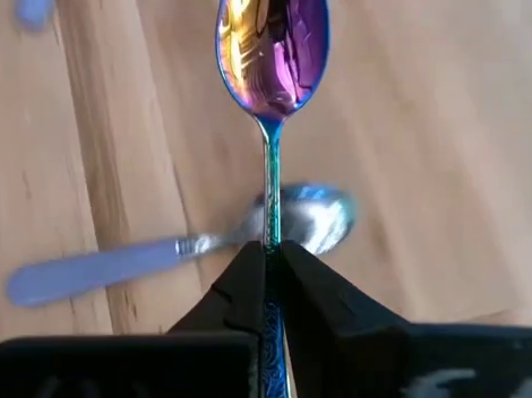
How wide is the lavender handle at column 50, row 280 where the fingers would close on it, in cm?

1.5 cm

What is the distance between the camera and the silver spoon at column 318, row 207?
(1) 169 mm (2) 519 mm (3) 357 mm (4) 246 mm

1

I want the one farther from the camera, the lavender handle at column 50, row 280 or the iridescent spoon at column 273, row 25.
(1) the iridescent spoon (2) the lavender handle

2

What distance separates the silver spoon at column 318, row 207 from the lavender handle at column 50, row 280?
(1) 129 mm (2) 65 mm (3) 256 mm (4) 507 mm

1

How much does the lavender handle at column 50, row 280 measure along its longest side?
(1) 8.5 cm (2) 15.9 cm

1

